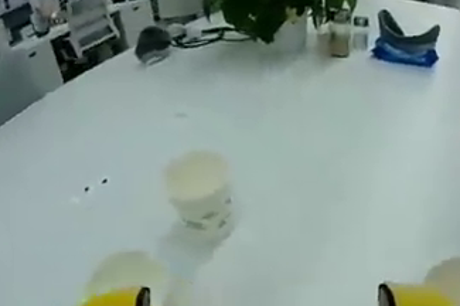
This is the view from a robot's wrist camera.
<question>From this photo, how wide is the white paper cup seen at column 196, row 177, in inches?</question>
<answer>About 2.3 in</answer>
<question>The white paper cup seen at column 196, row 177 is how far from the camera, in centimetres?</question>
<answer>About 29.5 cm</answer>
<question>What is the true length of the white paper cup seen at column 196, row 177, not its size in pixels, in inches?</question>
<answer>About 3.8 in</answer>
